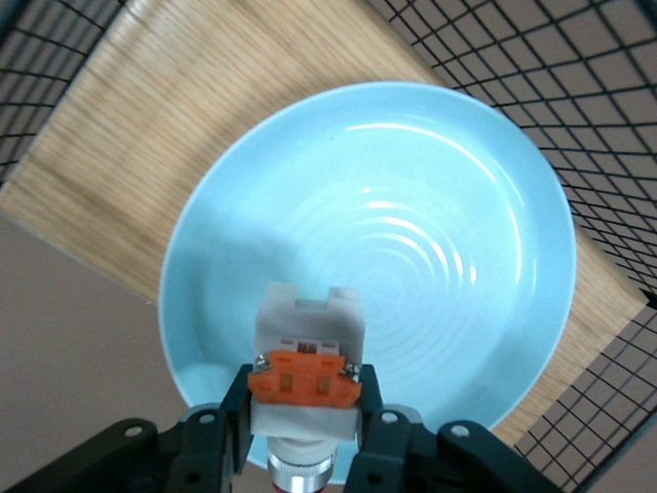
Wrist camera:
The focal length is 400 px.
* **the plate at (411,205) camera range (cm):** 17.5
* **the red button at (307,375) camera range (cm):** 13.2
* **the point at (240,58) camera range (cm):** 14.8
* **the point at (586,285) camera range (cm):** 21.7
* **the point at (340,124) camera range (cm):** 15.5
